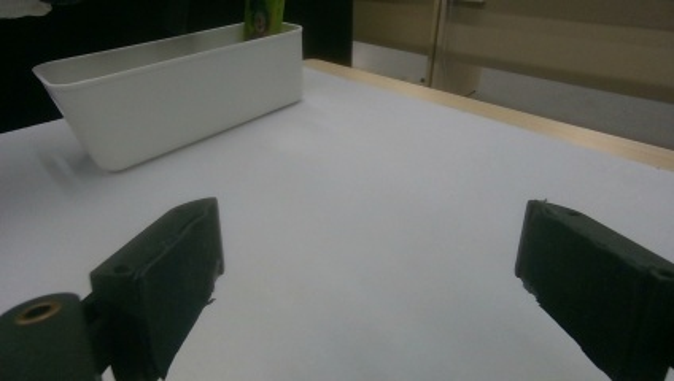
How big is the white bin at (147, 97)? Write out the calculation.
Real size: about 25.8 cm
Edges: (66, 119), (301, 72)
Apparent size = sqrt((301 - 66)^2 + (119 - 72)^2) = 240 px
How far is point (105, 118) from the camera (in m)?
0.316
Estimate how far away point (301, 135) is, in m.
0.403
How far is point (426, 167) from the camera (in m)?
0.342
